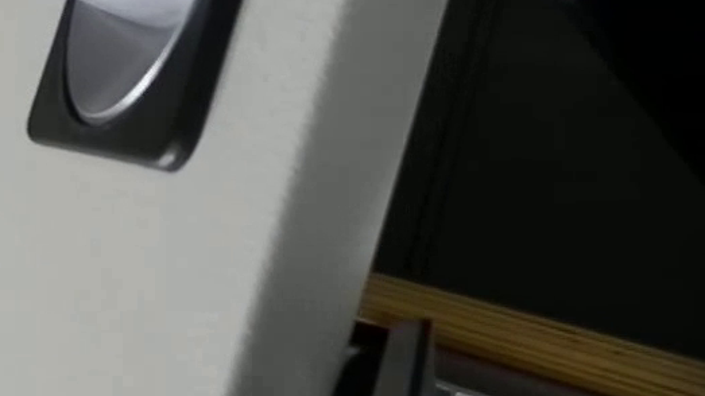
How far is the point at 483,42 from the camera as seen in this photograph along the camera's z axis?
3.783 feet

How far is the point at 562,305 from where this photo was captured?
1.038m

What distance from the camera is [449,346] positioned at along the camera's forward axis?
0.422 meters

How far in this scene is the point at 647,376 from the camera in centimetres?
36.6

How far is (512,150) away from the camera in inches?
43.55

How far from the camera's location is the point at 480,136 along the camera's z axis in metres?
1.130

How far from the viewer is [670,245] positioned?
989 millimetres

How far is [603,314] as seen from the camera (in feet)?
3.320
